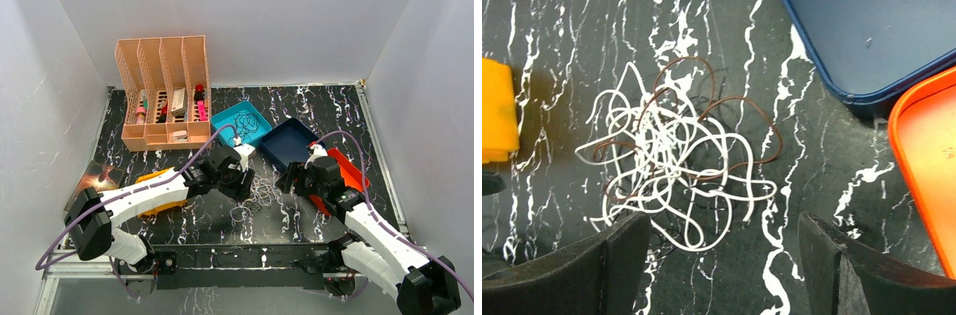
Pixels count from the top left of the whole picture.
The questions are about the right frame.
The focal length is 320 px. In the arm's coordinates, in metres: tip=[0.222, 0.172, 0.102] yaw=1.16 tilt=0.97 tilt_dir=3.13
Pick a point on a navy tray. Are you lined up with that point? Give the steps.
Navy tray: pixel (905, 37)
Spot straight below the gripper: (788, 203)
Gap right in the picture ~ 0.074 m
Gap up in the picture ~ 0.101 m
Picture right, in the arm's axes = (cos(yaw), sin(yaw)) = (cos(1.16), sin(1.16)) = (0.399, 0.917)
Picture up, in the arm's axes = (-sin(yaw), cos(yaw)) = (-0.917, 0.399)
Move = gap right * picture right + gap up * picture up = 0.074 * (0.399, 0.917) + 0.101 * (-0.917, 0.399) = (-0.063, 0.108) m
New position = tip + move = (0.222, 0.172) + (-0.063, 0.108) = (0.159, 0.280) m
Distance to move = sqrt((-0.063)**2 + 0.108**2) = 0.125 m
Lined up (within 0.02 m)? 0.125 >= 0.02, so no
